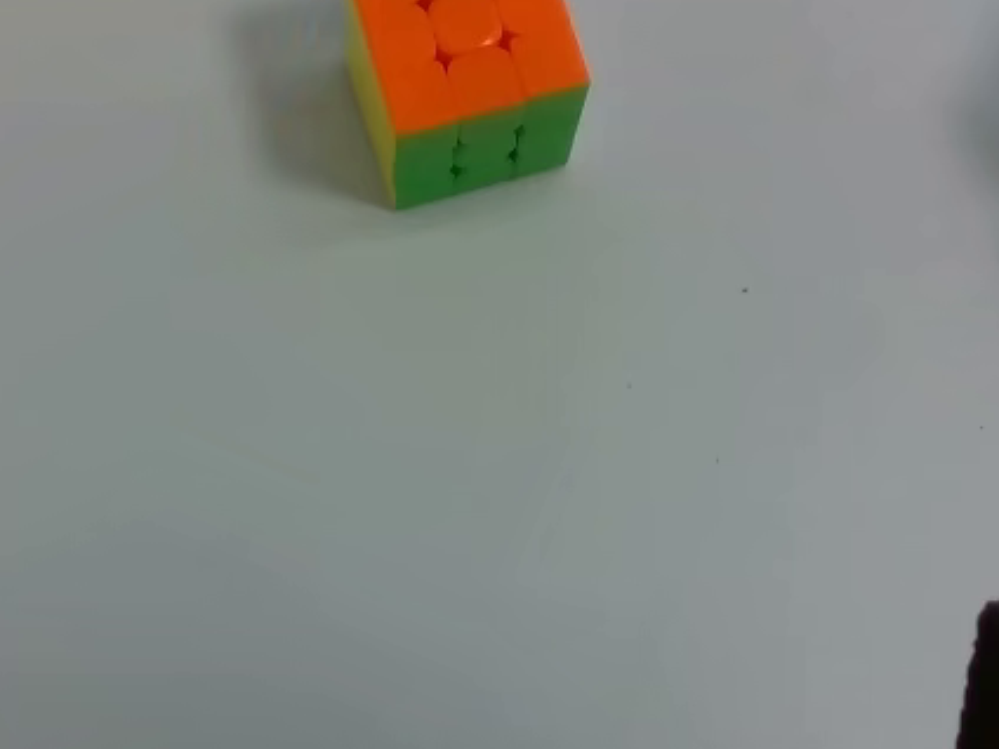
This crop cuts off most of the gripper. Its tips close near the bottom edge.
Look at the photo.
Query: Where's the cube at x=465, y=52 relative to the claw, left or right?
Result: Right
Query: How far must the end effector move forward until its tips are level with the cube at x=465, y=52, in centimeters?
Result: 28.4 cm
